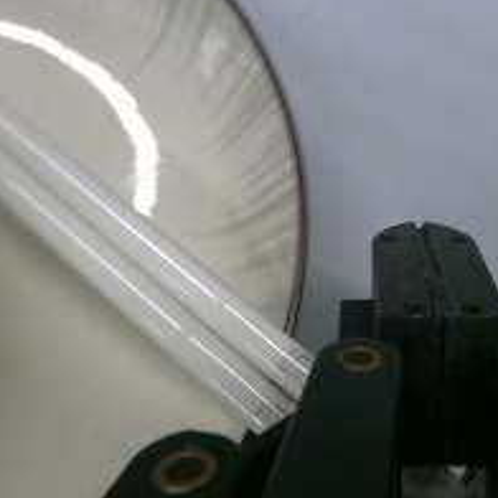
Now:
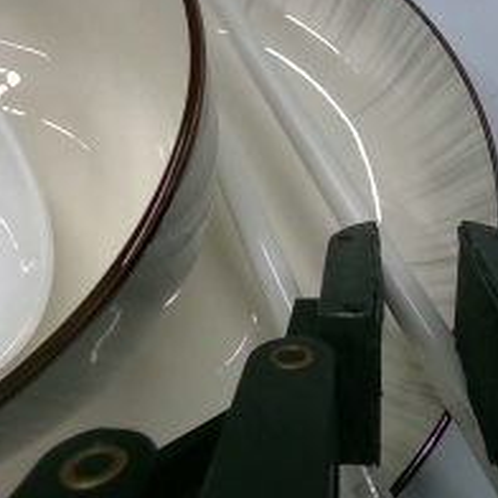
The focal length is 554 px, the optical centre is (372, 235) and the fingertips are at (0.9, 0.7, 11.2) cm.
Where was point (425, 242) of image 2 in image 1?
[220, 208]
